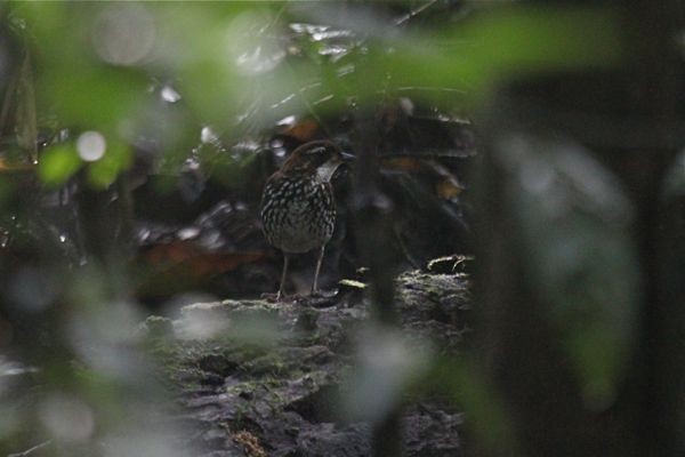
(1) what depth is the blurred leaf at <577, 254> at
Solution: ~88.7 centimeters
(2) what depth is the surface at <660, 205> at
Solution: ~99.9 centimeters
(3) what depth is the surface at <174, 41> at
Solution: ~84.7 centimeters
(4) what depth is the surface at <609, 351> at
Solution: ~88.7 centimeters
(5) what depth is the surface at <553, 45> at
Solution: ~84.5 centimeters
